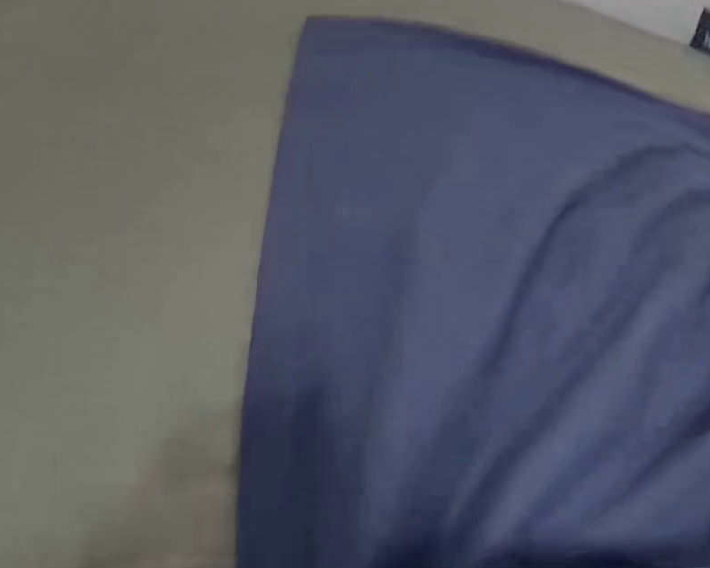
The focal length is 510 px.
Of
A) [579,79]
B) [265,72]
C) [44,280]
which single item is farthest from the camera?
[579,79]

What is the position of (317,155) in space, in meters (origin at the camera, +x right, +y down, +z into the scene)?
(-0.018, -0.067, 0.260)

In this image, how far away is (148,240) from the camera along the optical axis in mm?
198

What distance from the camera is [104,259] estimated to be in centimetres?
18.9

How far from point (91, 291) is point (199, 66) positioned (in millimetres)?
214

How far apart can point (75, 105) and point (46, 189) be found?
0.316ft

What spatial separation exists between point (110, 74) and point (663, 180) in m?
0.374

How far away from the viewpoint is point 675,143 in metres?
0.367

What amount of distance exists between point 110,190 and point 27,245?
0.045 m

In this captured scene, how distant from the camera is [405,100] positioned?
0.317 meters

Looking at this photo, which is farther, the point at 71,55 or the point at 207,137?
the point at 71,55

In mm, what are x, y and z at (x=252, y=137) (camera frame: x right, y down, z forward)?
(-51, -78, 261)

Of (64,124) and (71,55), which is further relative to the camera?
(71,55)

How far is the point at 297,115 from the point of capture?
0.932 feet

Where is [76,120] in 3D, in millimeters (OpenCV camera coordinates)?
(-156, -106, 267)

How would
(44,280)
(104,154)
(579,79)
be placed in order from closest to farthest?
(44,280) → (104,154) → (579,79)

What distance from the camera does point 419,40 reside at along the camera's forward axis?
0.401 m

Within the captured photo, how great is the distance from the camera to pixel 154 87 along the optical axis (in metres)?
0.300

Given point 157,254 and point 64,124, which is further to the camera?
point 64,124

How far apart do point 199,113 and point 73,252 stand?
0.121 m

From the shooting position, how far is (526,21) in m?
0.597

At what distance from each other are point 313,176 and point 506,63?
242 millimetres

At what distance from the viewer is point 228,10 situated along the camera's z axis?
447mm
